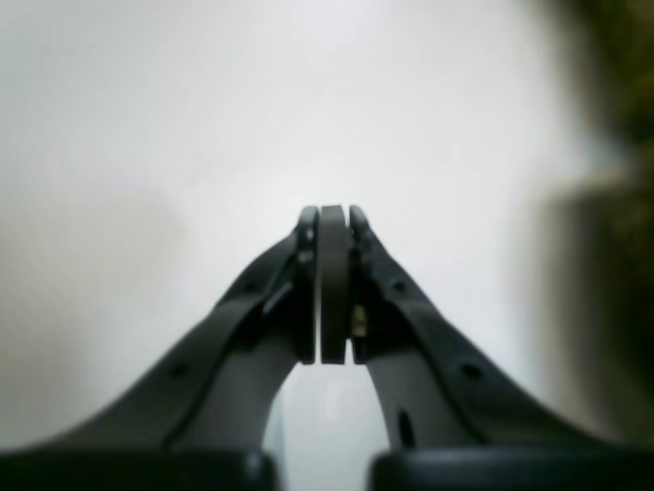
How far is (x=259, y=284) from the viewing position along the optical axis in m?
0.085

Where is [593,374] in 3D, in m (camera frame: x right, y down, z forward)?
(0.133, 0.064, 0.182)

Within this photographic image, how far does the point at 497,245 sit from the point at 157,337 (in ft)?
0.519

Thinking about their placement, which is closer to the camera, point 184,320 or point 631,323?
point 184,320

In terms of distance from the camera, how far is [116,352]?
134 millimetres

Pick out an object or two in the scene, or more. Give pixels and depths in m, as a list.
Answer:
- table (159,137): 0.155 m

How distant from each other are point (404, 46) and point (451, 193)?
8.5cm

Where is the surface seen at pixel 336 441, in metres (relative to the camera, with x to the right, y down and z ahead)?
(0.004, 0.077, 0.145)

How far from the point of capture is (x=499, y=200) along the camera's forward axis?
19.0 centimetres

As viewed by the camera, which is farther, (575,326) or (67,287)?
(575,326)

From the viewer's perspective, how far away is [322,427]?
5.69 inches

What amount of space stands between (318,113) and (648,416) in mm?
225

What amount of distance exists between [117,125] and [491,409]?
16.4cm

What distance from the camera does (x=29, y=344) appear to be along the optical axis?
12.8 centimetres

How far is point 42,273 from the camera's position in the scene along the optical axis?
0.438 feet

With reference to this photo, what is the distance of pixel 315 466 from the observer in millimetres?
141

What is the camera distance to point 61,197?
14.1cm
